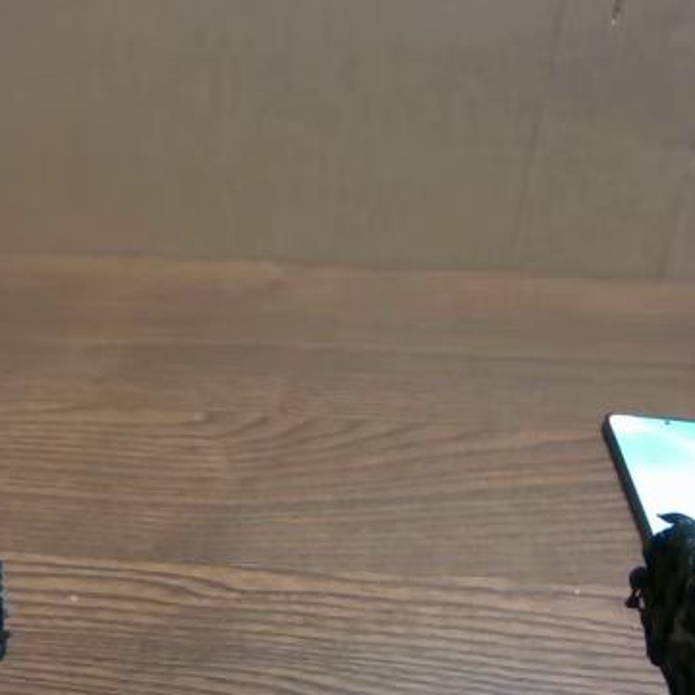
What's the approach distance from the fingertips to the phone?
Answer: approximately 217 millimeters
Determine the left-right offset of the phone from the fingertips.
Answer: 217 millimeters to the right
